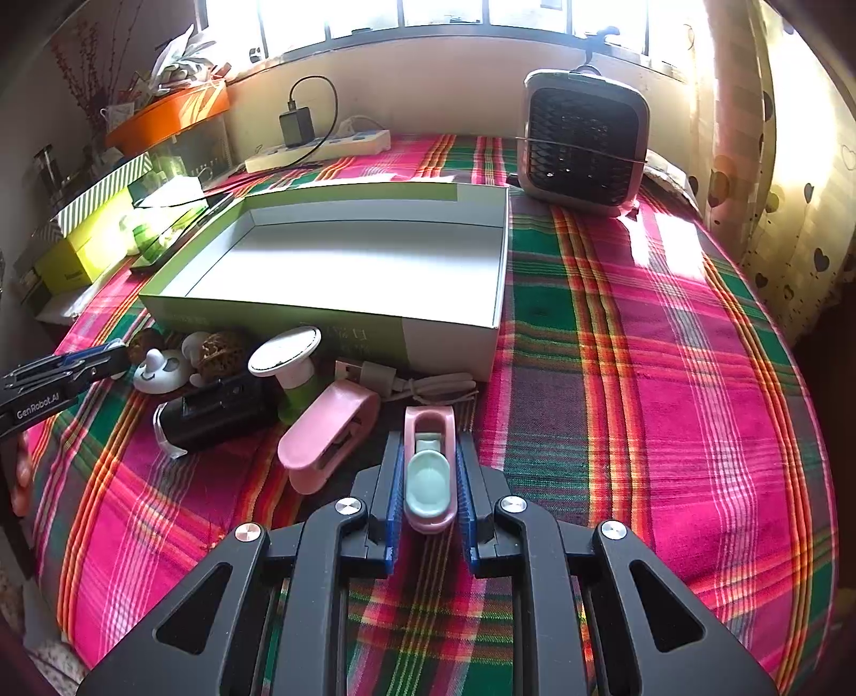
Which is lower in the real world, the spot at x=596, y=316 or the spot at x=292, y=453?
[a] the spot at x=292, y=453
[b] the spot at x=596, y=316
[b]
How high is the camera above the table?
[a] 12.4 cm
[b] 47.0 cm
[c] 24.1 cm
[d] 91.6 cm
[a]
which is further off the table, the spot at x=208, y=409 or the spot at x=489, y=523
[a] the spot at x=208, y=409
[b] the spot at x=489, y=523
[b]
